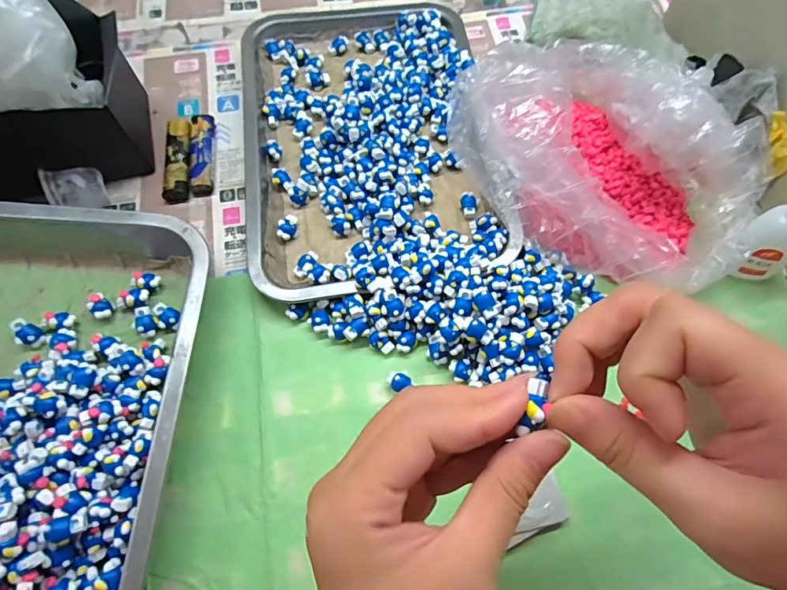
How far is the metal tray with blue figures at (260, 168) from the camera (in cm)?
38.7
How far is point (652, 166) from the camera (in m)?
0.301
